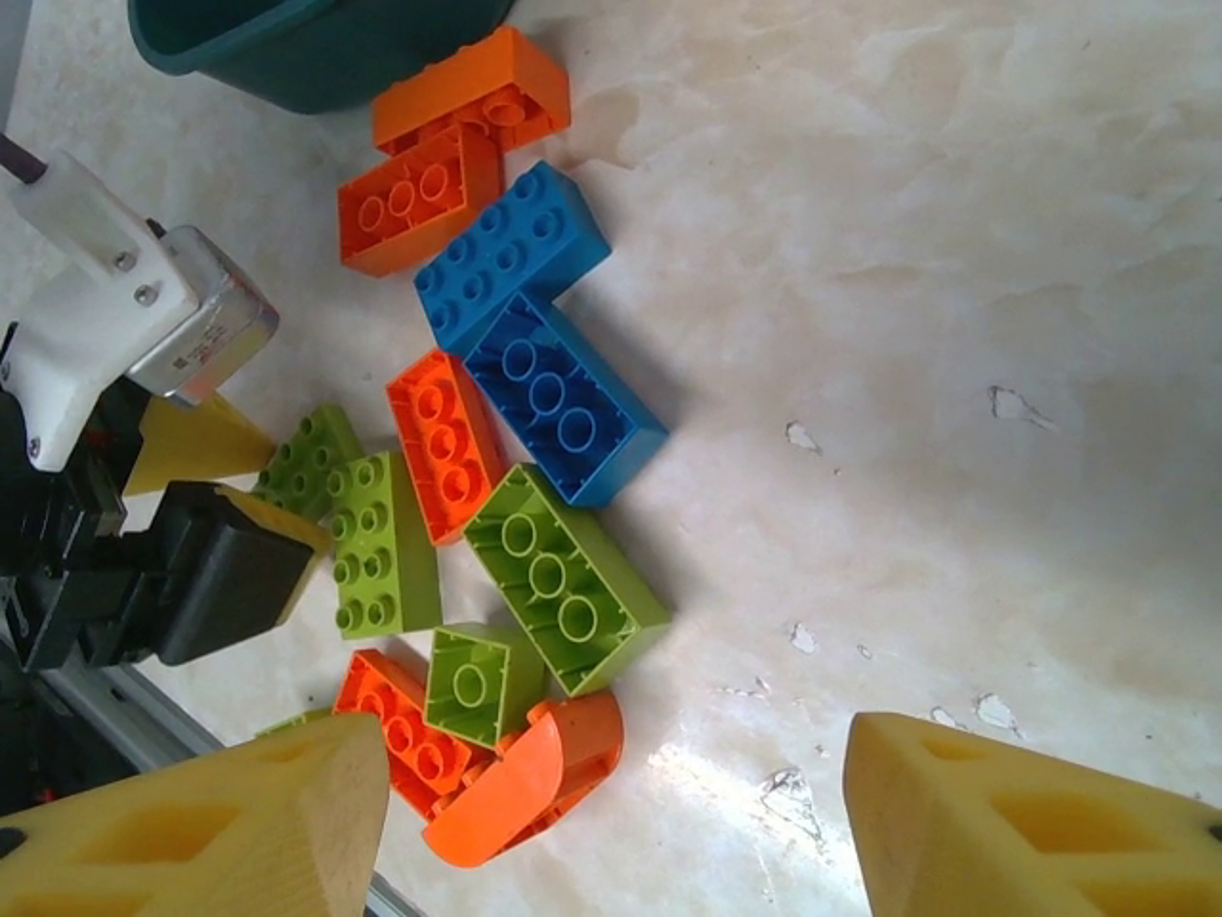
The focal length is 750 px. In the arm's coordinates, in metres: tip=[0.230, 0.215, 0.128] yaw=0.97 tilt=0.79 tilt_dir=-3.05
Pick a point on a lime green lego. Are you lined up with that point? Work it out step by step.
Lime green lego: at (575, 593)
Where the gripper would land if lowered straight down: (863, 655)
Offset right in the picture: about -0.076 m
Offset up in the picture: about 0.015 m
Picture right, in the arm's axes = (cos(yaw), sin(yaw)) = (cos(0.97), sin(0.97)) = (0.565, 0.825)
Picture up, in the arm's axes = (-sin(yaw), cos(yaw)) = (-0.825, 0.565)
Move = offset right * picture right + offset up * picture up = -0.076 * (0.565, 0.825) + 0.015 * (-0.825, 0.565) = (-0.055, -0.054) m
Goal = tip + move = (0.230, 0.215) + (-0.055, -0.054) = (0.175, 0.161) m
Distance to move = sqrt((-0.055)^2 + (-0.054)^2) = 0.077 m
Lined up (within 0.02 m)? 0.077 >= 0.02, so no
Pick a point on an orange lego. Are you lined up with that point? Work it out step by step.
Orange lego: at (503, 86)
Where the gripper would land if lowered straight down: (863, 655)
Offset right in the picture: about -0.092 m
Offset up in the picture: about 0.171 m
Picture right, in the arm's axes = (cos(yaw), sin(yaw)) = (cos(0.97), sin(0.97)) = (0.565, 0.825)
Picture up, in the arm's axes = (-sin(yaw), cos(yaw)) = (-0.825, 0.565)
Move = offset right * picture right + offset up * picture up = -0.092 * (0.565, 0.825) + 0.171 * (-0.825, 0.565) = (-0.193, 0.021) m
Goal = tip + move = (0.230, 0.215) + (-0.193, 0.021) = (0.037, 0.236) m
Distance to move = sqrt((-0.193)^2 + 0.021^2) = 0.194 m
Lined up (within 0.02 m)? 0.194 >= 0.02, so no
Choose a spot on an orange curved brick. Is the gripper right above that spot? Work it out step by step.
Orange curved brick: at (569, 749)
Where the gripper would land if lowered straight down: (863, 655)
Offset right in the picture: about -0.072 m
Offset up in the picture: about -0.026 m
Picture right, in the arm's axes = (cos(yaw), sin(yaw)) = (cos(0.97), sin(0.97)) = (0.565, 0.825)
Picture up, in the arm's axes = (-sin(yaw), cos(yaw)) = (-0.825, 0.565)
Move = offset right * picture right + offset up * picture up = -0.072 * (0.565, 0.825) + (-0.026) * (-0.825, 0.565) = (-0.019, -0.074) m
Goal = tip + move = (0.230, 0.215) + (-0.019, -0.074) = (0.211, 0.141) m
Distance to move = sqrt((-0.019)^2 + (-0.074)^2) = 0.076 m
Lined up (within 0.02 m)? 0.076 >= 0.02, so no
